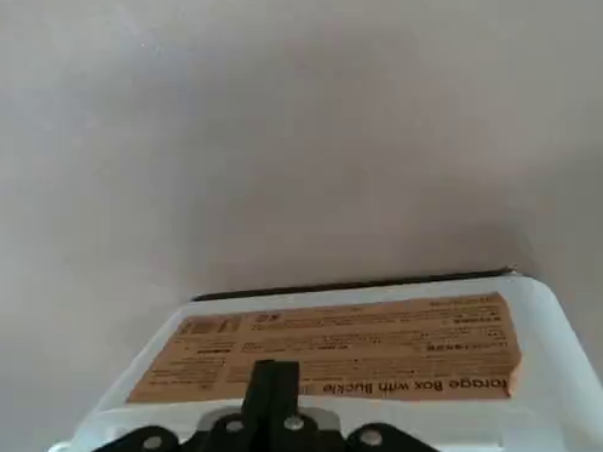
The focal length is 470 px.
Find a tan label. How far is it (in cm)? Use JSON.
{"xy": [451, 348], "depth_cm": 17.5}
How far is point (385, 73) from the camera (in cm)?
19.2
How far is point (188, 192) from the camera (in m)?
0.24
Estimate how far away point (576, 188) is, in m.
0.20
